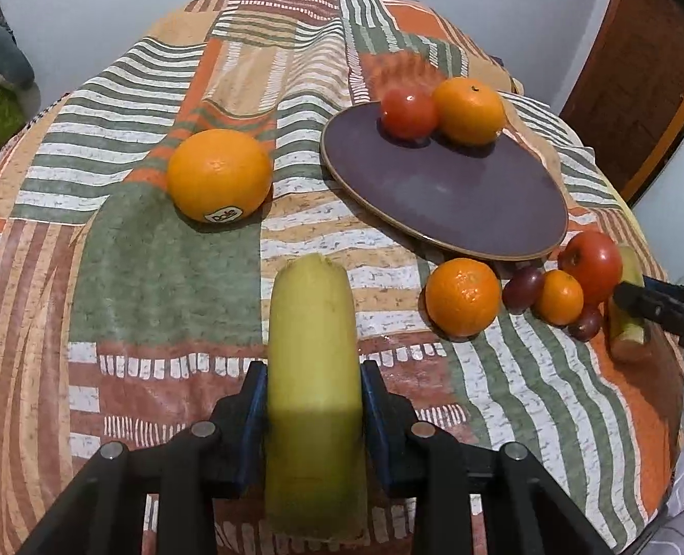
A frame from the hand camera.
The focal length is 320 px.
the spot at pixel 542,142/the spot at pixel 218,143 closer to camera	The spot at pixel 218,143
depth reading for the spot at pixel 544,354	14cm
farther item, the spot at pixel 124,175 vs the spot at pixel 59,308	The spot at pixel 124,175
